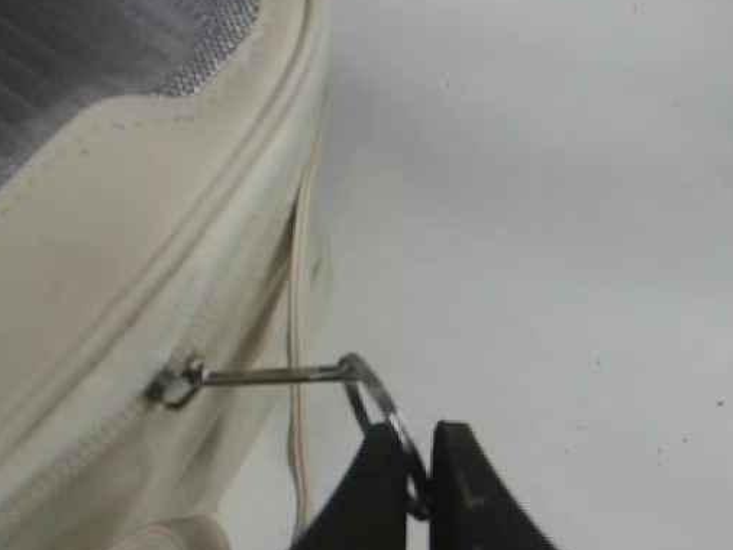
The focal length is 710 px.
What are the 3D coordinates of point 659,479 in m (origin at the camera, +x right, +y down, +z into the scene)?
(0.085, 0.059, 0.203)

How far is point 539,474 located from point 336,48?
0.571 ft

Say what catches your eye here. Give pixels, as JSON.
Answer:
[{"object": "cream zipper", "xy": [55, 471]}, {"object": "slider", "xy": [177, 382]}]

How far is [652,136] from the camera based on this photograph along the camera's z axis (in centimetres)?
25.7

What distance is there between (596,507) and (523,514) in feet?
0.414

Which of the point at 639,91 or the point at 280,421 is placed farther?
the point at 639,91

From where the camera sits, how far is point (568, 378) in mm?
217

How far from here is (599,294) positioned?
22.9 centimetres

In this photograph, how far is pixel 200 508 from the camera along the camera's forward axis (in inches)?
8.39

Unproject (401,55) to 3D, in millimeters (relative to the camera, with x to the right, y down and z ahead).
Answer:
(14, -85, 276)

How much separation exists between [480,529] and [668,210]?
191mm

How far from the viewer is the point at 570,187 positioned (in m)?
0.248

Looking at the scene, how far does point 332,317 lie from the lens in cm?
22.9

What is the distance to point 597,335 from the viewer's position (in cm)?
22.3

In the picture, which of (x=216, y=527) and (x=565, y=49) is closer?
(x=216, y=527)

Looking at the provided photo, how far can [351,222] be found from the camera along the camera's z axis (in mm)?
243
